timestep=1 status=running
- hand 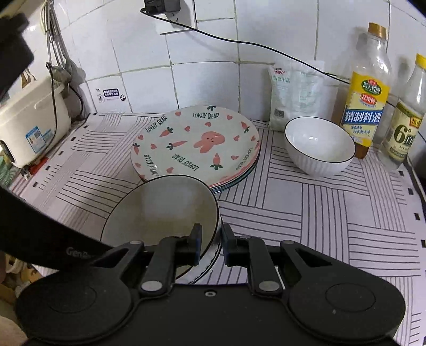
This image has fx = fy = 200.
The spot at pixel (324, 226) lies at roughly 0.23 meters from the camera.
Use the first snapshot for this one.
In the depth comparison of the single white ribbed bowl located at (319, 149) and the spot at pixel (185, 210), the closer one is the spot at pixel (185, 210).
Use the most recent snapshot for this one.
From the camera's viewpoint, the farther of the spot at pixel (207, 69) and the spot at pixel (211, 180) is the spot at pixel (207, 69).
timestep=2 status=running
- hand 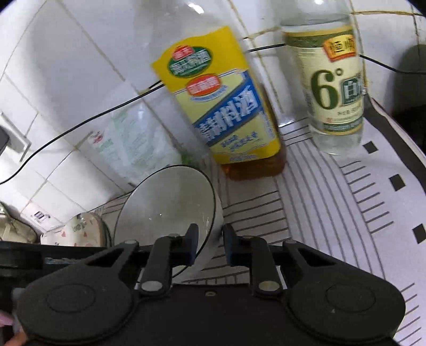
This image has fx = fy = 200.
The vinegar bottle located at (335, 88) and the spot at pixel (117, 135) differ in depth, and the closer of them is the vinegar bottle located at (335, 88).
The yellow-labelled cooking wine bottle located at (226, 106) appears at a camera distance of 0.15 meters.
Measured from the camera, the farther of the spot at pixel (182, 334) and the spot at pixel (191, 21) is the spot at pixel (191, 21).
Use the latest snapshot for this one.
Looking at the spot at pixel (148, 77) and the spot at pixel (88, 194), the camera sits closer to the spot at pixel (148, 77).
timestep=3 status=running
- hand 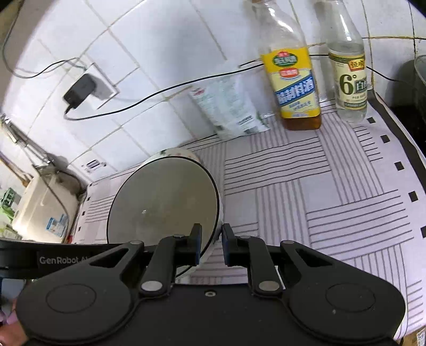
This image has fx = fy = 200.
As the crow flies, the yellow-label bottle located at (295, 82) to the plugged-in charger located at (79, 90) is 0.39 meters.
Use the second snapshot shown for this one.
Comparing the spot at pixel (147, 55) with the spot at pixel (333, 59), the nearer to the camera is the spot at pixel (333, 59).
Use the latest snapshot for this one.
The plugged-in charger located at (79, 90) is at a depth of 0.29 meters.
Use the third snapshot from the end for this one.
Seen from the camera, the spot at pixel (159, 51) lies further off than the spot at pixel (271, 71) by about 0.05 meters.
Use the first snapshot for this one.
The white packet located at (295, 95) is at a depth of 0.31 meters.
